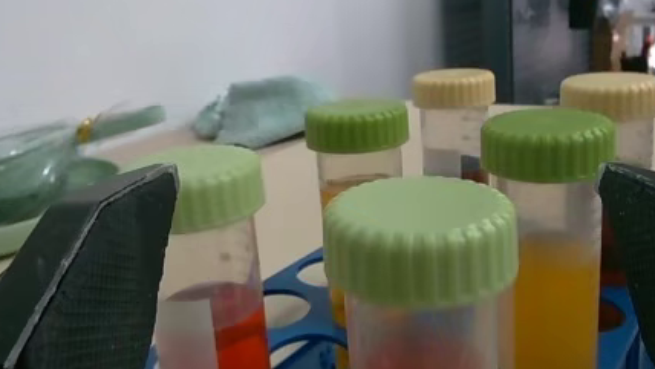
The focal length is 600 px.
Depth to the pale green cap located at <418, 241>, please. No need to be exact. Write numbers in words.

Ten centimetres

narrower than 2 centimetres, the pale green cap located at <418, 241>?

No

